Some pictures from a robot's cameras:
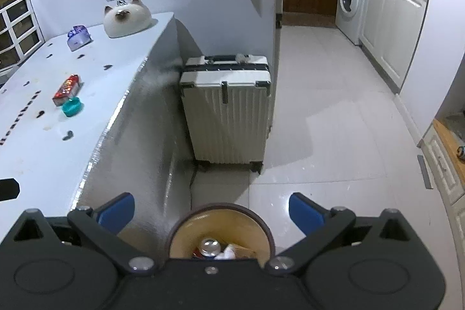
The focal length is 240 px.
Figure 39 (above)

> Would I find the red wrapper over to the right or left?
left
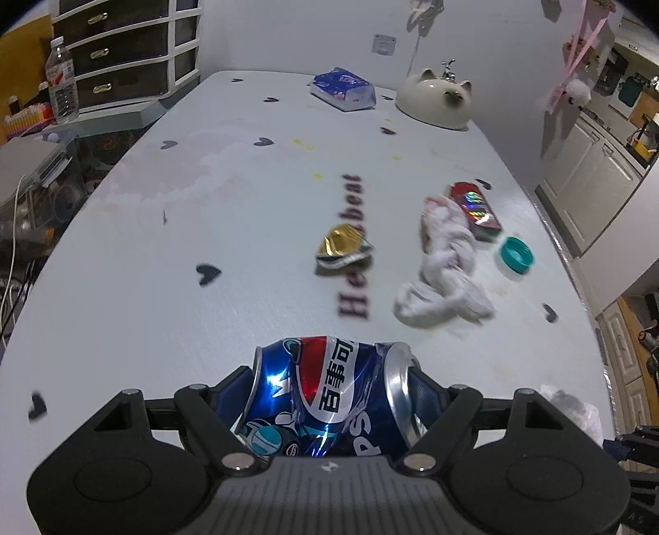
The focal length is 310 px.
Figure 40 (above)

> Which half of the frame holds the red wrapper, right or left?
right
